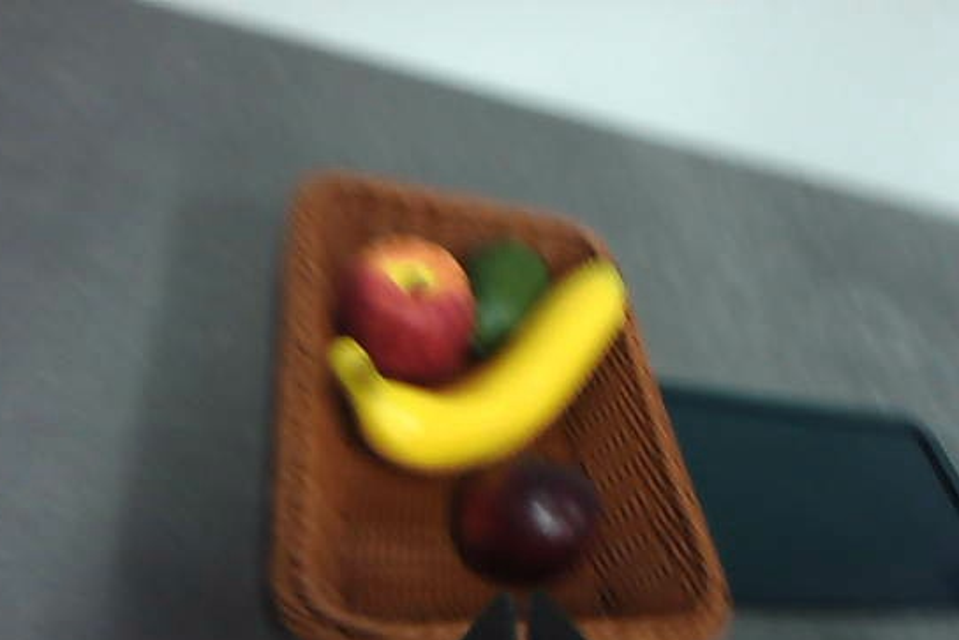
<question>Scanning the photo bottom row first and moving up, which gets encountered later, the banana located at column 483, row 397 or the plum located at column 527, row 519?
a) the banana
b) the plum</question>
<answer>a</answer>
<question>If a grasp were aimed at the exact centre of this view, on which side of the basket located at column 314, row 529 would the gripper close, right or left?
a) left
b) right</question>
<answer>b</answer>
